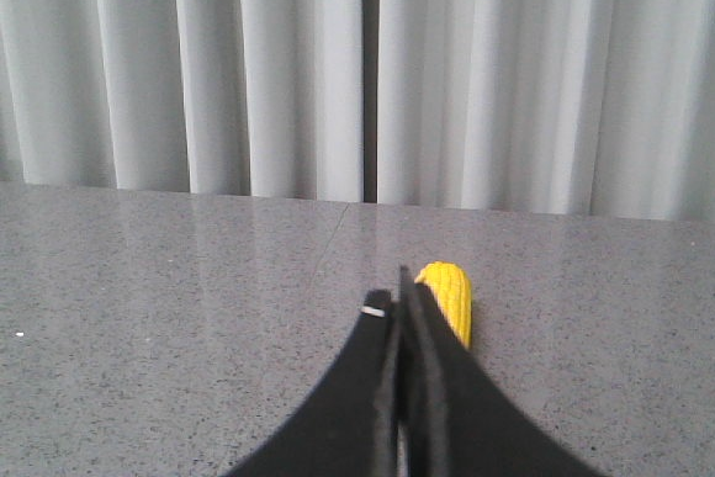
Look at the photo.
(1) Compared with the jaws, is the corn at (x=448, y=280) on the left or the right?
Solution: It's right for the corn at (x=448, y=280).
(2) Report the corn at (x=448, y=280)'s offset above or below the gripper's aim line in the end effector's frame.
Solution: Move 203 mm down.
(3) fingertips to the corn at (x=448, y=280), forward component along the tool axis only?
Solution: Looks like 356 mm.
